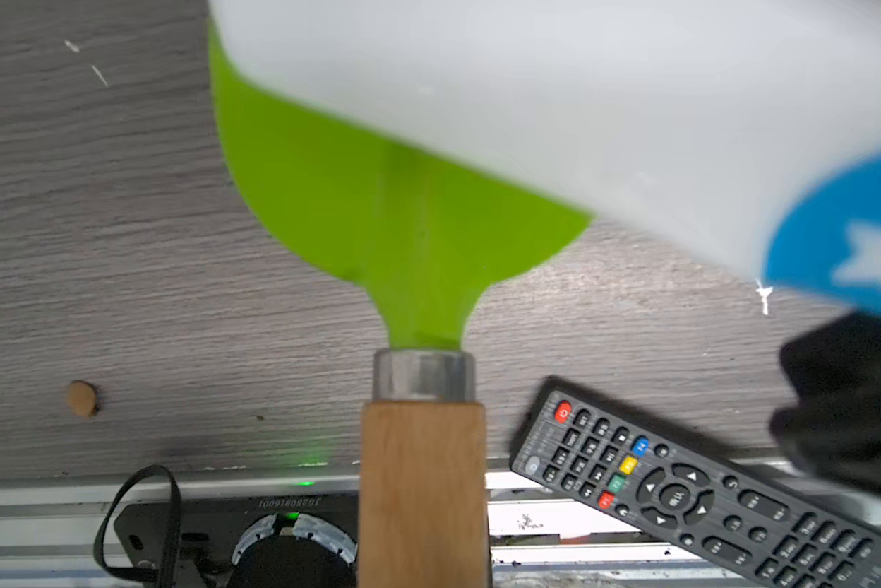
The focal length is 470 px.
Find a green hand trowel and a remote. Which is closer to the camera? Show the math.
Green hand trowel: pixel (387, 236), depth ≈ 8.1 cm
Remote: pixel (590, 448), depth ≈ 20.1 cm
Comparison: 8.1 < 20.1
Closer to the camera: green hand trowel
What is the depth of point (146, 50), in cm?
15.9
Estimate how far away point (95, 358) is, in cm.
21.3
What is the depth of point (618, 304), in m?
0.186
